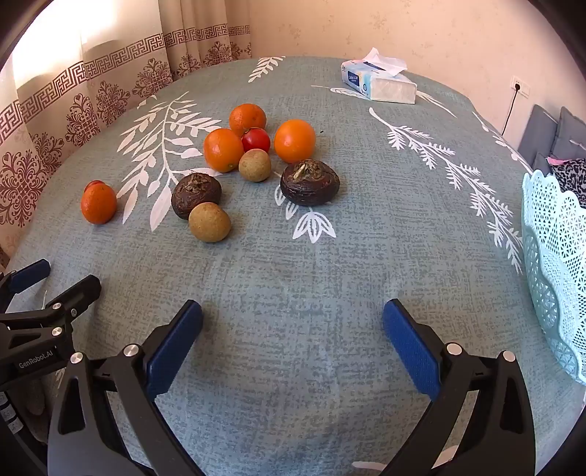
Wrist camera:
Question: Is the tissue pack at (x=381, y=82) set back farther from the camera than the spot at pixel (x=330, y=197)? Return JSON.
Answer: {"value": true}

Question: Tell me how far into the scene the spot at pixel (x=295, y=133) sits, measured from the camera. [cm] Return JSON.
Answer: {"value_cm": 17}

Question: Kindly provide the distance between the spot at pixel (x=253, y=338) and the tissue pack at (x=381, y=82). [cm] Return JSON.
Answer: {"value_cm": 36}

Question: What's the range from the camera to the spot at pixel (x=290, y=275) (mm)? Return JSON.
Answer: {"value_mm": 124}

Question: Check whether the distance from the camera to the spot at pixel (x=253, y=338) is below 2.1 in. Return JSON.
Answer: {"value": false}

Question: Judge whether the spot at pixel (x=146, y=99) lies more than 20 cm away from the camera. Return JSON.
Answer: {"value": true}

